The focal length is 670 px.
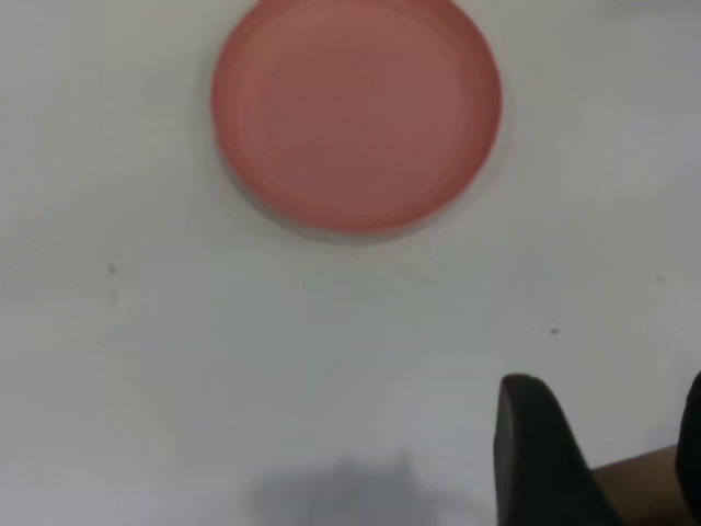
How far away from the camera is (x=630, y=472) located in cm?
42.4

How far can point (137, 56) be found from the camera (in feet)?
1.608

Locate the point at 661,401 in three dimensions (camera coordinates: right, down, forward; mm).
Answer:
(194, 84, 433)

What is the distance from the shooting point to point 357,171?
0.469 metres

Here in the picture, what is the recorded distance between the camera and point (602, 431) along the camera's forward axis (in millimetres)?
429

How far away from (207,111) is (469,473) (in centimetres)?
30.5

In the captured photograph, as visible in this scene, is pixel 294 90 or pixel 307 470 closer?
pixel 307 470

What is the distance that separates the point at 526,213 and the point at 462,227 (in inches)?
1.78

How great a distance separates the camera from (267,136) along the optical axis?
474 millimetres

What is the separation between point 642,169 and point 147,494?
394 mm

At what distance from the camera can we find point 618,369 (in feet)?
1.438

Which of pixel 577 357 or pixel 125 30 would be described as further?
pixel 125 30

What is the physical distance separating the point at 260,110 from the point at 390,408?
0.745 ft

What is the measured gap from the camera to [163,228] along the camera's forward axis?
460 millimetres

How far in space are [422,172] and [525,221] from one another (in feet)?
0.258

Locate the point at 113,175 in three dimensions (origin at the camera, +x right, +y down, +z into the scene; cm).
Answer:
(-16.9, -6.6, 46.8)

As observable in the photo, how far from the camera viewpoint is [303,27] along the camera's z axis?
0.495 meters

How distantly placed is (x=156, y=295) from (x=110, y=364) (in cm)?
5.3

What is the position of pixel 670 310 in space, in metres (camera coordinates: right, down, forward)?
(0.207, 0.026, 0.448)

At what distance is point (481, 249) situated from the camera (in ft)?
1.502

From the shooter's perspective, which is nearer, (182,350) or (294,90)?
(182,350)
